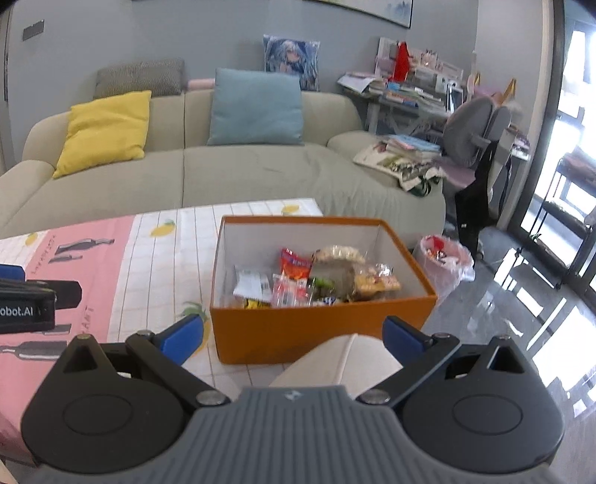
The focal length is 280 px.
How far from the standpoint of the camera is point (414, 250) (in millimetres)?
1053

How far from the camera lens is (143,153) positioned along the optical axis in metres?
1.003

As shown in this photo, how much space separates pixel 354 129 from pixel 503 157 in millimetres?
865

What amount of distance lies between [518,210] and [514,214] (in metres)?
0.050

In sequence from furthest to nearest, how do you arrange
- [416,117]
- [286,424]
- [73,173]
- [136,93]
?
[416,117] > [136,93] > [73,173] > [286,424]

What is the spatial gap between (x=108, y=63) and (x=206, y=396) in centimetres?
174.0

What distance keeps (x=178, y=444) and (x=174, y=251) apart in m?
0.569

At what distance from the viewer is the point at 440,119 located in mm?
1087

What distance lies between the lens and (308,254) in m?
0.532

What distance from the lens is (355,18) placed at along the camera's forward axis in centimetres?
126.1

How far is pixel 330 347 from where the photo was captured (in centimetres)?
26.0

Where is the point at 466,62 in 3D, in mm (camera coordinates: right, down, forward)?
(1439, -1587, 1597)

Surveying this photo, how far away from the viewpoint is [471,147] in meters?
1.080

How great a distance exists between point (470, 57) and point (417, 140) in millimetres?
1532

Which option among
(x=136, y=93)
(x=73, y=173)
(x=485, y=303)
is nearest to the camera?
(x=73, y=173)

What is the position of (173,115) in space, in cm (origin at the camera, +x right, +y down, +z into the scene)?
(-59.9, -66.8, 116.5)

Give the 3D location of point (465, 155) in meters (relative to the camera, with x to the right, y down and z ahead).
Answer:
(0.826, -0.465, 1.108)

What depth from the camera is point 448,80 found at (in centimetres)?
140.7

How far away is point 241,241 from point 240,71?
3.715 feet

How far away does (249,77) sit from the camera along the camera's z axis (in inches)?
45.82

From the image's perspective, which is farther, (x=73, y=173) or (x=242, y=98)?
(x=242, y=98)

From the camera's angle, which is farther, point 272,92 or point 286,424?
point 272,92

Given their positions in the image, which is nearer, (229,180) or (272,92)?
(229,180)
